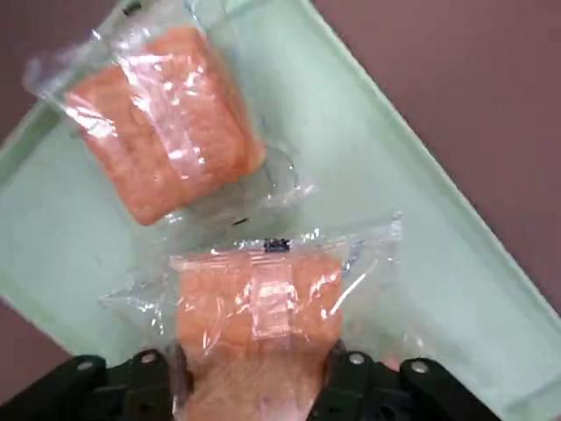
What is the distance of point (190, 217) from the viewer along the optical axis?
21.6 cm

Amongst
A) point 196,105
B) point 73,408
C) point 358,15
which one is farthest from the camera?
point 358,15

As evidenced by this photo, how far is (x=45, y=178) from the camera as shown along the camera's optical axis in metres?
0.212

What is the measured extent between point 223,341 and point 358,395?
50mm

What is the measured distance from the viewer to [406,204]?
21.0 cm

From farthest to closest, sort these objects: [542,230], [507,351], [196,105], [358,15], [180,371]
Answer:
1. [507,351]
2. [542,230]
3. [358,15]
4. [196,105]
5. [180,371]

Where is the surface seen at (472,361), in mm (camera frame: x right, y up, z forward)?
(136, -105, 241)

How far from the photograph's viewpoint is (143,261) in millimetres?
226

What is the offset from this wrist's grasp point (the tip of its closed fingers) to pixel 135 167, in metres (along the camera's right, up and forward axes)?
(-0.060, 0.073, 0.002)

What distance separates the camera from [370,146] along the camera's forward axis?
0.201 meters

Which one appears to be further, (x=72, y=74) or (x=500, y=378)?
(x=500, y=378)

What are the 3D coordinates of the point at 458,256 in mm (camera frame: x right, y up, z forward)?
(114, -27, 219)

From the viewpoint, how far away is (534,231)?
0.213 m

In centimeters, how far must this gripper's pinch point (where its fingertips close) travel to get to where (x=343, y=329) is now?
10.0

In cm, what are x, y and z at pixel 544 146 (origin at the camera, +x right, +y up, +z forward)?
(15.5, 4.1, 19.8)

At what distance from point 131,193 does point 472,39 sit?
197 mm

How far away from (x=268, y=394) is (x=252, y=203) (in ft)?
0.399

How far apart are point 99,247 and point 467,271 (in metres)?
0.243

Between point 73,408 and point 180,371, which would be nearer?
point 73,408

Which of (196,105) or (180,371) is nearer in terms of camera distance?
(180,371)

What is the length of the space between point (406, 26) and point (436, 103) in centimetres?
4.5

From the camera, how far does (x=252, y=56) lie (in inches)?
7.39

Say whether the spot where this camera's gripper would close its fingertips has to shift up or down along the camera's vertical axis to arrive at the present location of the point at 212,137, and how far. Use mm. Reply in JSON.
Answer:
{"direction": "up", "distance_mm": 86}

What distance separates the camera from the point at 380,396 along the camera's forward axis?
96 mm

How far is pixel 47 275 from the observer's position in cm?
23.2

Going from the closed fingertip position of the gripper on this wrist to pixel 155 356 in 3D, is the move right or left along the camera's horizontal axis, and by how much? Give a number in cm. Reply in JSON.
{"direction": "left", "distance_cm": 3.1}

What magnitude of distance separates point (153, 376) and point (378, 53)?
0.186 metres
